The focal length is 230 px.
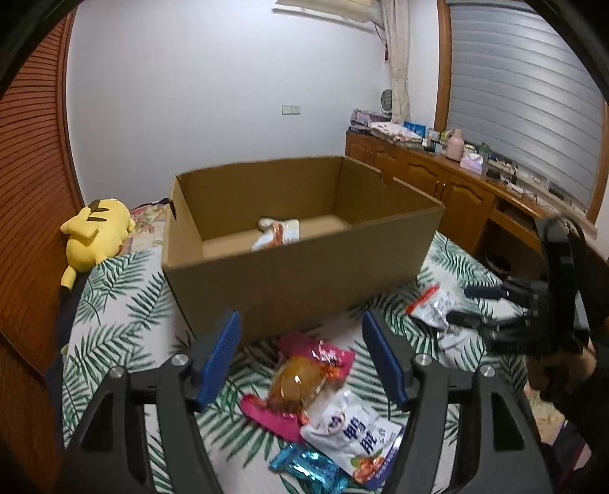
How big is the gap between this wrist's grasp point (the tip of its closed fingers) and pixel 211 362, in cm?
6.4

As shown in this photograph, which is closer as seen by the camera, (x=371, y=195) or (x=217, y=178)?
(x=217, y=178)

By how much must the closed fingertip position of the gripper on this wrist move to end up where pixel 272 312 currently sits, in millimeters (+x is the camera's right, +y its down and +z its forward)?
(-28, 21, 79)

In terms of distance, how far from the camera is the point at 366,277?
0.811 ft

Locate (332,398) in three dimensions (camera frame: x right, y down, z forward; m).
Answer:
(0.026, 0.125, 0.171)

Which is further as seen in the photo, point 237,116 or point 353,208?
point 237,116

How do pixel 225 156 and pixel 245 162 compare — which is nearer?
pixel 245 162

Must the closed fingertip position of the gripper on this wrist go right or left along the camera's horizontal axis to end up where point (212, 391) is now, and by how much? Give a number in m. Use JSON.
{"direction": "left", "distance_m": 0.033}

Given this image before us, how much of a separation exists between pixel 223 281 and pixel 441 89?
215.5 cm

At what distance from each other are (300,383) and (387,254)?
0.512ft

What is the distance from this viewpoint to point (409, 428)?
1.81 inches

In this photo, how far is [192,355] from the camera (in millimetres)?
79

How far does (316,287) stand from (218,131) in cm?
187.9

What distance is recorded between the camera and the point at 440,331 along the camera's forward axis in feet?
0.763

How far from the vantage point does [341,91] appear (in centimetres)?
181.6

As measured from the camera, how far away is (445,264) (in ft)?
1.159

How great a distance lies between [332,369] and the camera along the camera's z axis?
201 mm

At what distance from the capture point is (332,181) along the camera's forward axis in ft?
1.430

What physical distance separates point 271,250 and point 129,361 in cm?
21.1

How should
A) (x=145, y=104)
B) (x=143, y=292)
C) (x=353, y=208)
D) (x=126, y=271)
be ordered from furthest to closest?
1. (x=145, y=104)
2. (x=353, y=208)
3. (x=126, y=271)
4. (x=143, y=292)

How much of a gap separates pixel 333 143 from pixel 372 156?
1.535 ft

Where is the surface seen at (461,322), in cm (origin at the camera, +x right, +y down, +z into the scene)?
(16.3, 7.2, 19.2)

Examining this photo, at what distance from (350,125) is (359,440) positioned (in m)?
2.430

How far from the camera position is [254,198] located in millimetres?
384

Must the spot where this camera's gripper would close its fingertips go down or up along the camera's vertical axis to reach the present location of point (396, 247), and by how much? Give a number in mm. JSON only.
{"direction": "up", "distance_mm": 40}

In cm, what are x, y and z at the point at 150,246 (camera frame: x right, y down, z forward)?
(-61.8, -2.5, 80.4)

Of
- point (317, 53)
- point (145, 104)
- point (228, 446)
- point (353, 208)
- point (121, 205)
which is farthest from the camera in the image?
point (317, 53)
